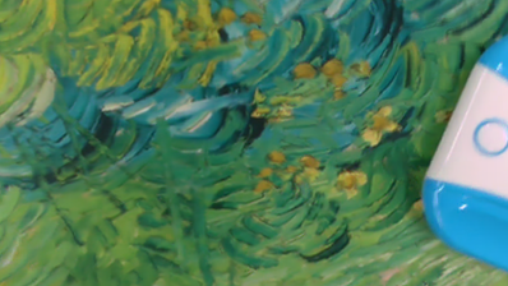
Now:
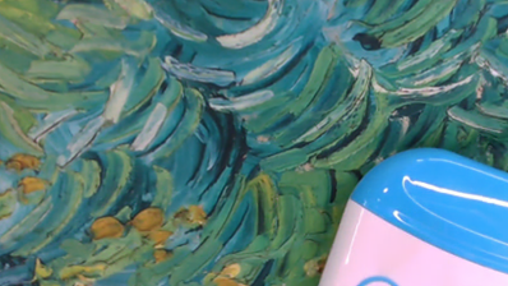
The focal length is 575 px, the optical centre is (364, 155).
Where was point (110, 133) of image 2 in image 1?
[311, 2]
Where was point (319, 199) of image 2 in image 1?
[451, 66]
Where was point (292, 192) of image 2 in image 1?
[433, 58]
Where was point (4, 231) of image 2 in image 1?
[236, 66]
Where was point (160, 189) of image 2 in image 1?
[341, 47]
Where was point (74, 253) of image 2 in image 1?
[281, 87]
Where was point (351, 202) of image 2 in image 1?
[478, 64]
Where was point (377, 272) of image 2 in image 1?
[494, 116]
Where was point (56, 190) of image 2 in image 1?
[272, 41]
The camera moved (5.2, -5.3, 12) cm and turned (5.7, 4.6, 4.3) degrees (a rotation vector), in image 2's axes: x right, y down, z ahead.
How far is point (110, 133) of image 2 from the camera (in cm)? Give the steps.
Match in image 1: (311, 2)
Lens distortion: small
With the camera's turn undone = (311, 2) rotated by (-5.7, -4.6, -4.3) degrees = (256, 67)
Parallax in x = 256 - 110 = 146 px
Pixels from centre = 256 - 364 = -108 px
Depth = (focal length · move right - pixels from centre · move ahead) / parallax = (575 · 5.2 - (-108) · 12) / 146 = (2990 - (-1296)) / 146 = 4286 / 146 = 29.4 cm
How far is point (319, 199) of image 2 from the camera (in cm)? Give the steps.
Match in image 1: (451, 66)
Lens distortion: small
With the camera's turn undone = (451, 66) rotated by (-5.7, -4.6, -4.3) degrees = (399, 120)
Parallax in x = 399 - 319 = 80 px
Pixels from centre = 399 - 364 = 35 px
Depth = (focal length · move right - pixels from centre · move ahead) / parallax = (575 · 5.2 - 35 · 12) / 80 = (2990 - 420) / 80 = 2570 / 80 = 32.1 cm
